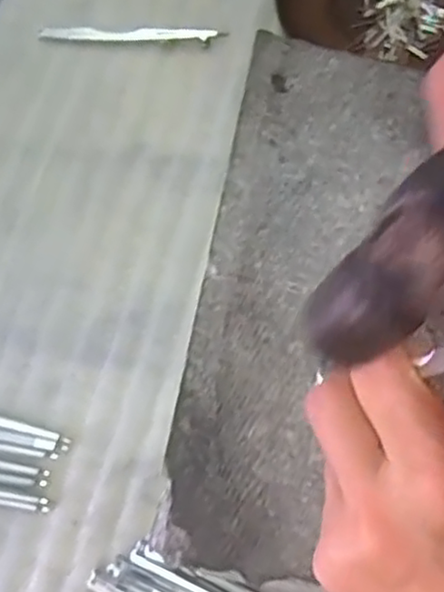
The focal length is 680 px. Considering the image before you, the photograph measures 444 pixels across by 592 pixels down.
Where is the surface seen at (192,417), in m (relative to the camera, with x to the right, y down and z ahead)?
(-0.012, 0.051, 0.288)

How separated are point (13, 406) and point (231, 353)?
0.125m

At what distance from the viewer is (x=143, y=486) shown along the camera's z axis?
33.8cm

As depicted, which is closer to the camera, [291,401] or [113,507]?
[291,401]

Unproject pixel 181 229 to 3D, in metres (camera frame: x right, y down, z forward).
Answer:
(-0.022, -0.036, 0.368)

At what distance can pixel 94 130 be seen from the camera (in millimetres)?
386

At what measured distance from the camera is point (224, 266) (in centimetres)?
30.7

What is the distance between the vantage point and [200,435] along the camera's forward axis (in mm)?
285

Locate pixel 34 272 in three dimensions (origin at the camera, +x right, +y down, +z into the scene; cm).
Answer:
(-9.8, -1.2, 36.6)

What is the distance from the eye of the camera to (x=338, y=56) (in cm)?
33.1

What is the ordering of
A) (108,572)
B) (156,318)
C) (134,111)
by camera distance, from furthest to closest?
(134,111), (156,318), (108,572)

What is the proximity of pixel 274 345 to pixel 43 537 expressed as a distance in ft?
0.487

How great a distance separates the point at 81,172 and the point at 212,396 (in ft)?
0.521

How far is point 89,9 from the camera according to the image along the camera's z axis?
409mm

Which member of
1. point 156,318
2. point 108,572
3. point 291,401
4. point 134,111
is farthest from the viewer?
point 134,111

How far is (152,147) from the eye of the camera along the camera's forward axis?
0.386m

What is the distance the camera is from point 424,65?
15.35 inches

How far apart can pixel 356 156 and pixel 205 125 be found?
0.344 ft

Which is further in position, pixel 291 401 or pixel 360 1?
pixel 360 1

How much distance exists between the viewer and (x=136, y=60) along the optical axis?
1.305 ft

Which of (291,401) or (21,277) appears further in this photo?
(21,277)

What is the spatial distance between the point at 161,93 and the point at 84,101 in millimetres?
43

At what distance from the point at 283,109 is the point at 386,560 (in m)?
0.213
